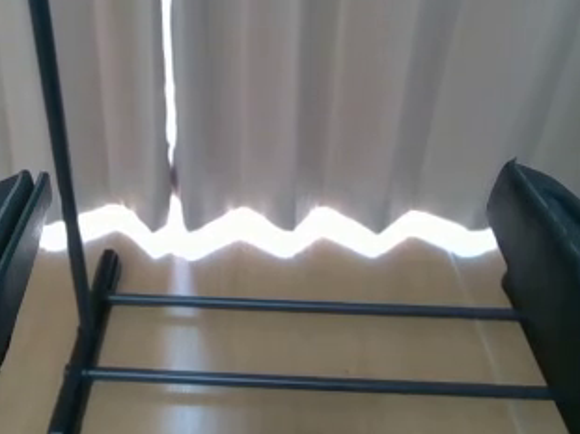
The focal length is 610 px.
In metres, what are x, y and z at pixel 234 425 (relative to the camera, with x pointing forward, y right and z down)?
(0.845, -0.082, 0.291)

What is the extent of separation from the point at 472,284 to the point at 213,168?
1.653 ft

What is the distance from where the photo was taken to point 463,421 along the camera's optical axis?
2.915 feet

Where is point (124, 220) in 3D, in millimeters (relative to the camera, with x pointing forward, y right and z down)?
(1141, -324, 5)

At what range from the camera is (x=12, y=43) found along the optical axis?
928mm

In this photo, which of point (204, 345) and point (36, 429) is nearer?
point (36, 429)

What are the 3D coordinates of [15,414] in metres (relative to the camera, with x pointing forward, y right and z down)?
(0.822, -0.391, 0.280)

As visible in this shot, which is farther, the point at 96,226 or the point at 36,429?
the point at 96,226

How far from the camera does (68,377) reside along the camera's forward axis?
834mm

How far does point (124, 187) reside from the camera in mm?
1110

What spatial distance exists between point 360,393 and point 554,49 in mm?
608

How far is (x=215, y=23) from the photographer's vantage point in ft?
3.069

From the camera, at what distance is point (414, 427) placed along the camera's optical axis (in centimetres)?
87.3

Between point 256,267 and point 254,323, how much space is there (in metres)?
0.140

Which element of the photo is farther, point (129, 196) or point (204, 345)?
point (129, 196)

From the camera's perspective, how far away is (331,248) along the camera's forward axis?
1.160m

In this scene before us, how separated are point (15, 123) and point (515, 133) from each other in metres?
0.863

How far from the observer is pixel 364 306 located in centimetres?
102.2

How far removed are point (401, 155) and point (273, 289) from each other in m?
0.324

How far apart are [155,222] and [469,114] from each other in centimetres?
58.4

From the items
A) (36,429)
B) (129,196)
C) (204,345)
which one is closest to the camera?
(36,429)

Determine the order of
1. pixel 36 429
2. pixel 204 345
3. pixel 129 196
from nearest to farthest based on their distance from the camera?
pixel 36 429, pixel 204 345, pixel 129 196

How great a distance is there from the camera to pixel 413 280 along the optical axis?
1.111 meters
